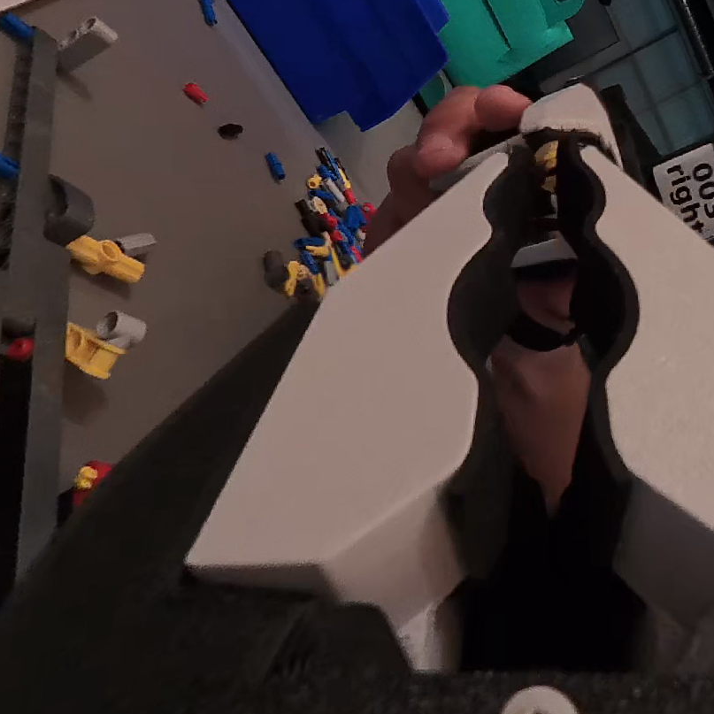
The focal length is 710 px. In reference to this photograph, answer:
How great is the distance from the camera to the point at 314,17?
43.2 cm

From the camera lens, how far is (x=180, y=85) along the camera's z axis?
0.337m

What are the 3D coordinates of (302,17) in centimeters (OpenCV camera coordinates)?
(-3.3, -21.0, 43.4)

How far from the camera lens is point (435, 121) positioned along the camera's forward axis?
0.721ft

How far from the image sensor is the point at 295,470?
8.0cm

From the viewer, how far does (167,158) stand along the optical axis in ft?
0.990

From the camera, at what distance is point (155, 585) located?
0.074 m

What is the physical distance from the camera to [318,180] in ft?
1.388

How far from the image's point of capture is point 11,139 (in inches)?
9.09

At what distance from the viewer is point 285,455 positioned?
8.2 centimetres
